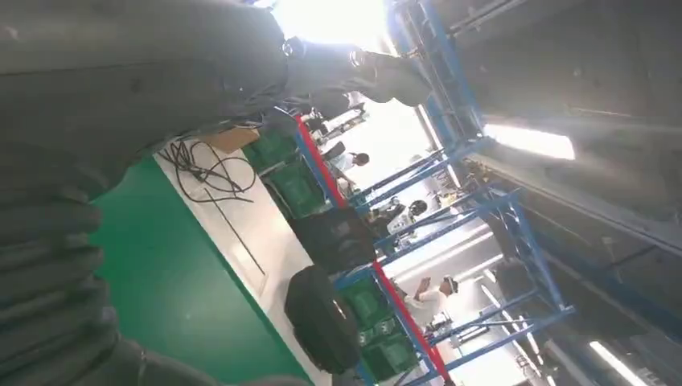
The point at x=314, y=334 appears at a camera distance of 856 millimetres.
The distance between the lens and the point at x=307, y=305 is 867 millimetres.
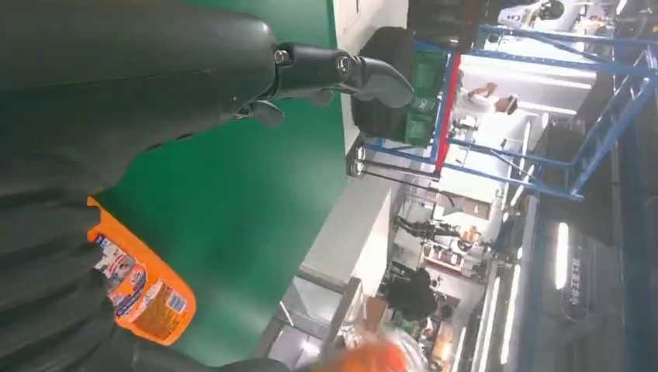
The point at x=254, y=127 appears at a camera distance of 503 millimetres.
The distance between the lens and the point at x=146, y=330 is 329 millimetres.
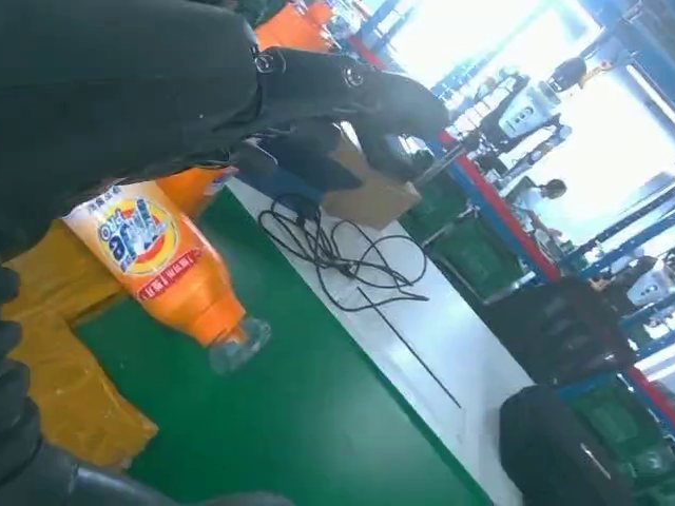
The point at x=32, y=315 appears at a camera distance of 323 millimetres.
The distance between the lens and the point at x=70, y=245 is 386 millimetres.
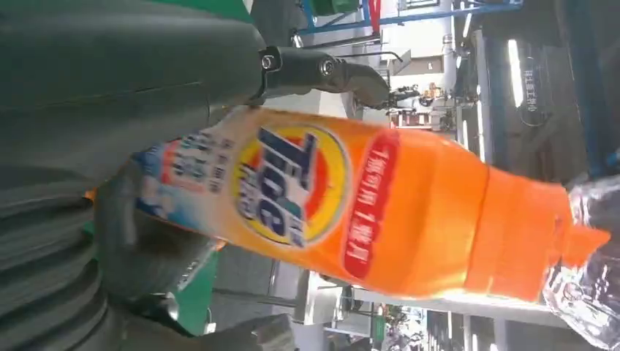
The point at x=205, y=273 appears at a camera distance of 619 millimetres.
